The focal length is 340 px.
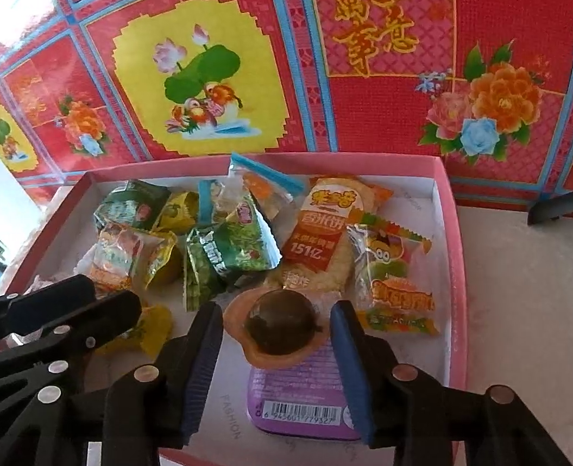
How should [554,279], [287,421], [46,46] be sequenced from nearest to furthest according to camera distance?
[287,421] → [554,279] → [46,46]

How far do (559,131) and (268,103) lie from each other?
0.551 feet

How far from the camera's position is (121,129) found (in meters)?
0.23

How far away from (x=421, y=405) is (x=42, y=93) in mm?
326

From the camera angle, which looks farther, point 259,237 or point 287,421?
point 259,237

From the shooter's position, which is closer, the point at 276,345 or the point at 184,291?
the point at 276,345

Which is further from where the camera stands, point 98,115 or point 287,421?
point 98,115

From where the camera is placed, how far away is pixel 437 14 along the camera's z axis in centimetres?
11.3

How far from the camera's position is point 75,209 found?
0.24 m

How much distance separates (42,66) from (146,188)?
14.2cm

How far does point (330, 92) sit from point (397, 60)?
4.0 centimetres

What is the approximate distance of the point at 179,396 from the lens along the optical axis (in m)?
0.07

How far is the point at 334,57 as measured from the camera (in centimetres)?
14.7

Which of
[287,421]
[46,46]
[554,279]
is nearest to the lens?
[287,421]

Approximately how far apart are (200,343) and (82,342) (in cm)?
5.4

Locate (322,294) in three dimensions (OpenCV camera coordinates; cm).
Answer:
(1.5, 2.6, 13.6)

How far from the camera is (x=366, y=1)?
11.9cm

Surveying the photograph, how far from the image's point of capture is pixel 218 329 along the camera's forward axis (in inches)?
4.41

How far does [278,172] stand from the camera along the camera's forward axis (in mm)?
194

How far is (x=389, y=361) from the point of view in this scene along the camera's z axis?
8.5 cm

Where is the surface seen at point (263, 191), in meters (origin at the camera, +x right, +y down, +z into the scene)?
(-0.013, -0.024, 0.193)

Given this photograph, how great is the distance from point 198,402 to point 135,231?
137 millimetres

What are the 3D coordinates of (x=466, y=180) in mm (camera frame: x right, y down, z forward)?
(109, -31, 179)
